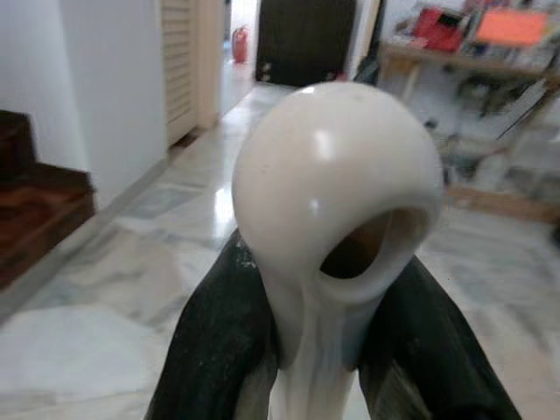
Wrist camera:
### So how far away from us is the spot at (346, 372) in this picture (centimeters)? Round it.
8 centimeters.

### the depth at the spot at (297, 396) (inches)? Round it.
Its depth is about 3 inches.

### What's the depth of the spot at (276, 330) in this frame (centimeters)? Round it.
It's about 6 centimeters away.

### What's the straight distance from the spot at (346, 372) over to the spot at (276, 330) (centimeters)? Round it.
About 3 centimeters apart.

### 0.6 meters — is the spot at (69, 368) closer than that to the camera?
No

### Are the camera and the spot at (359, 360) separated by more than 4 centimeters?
Yes

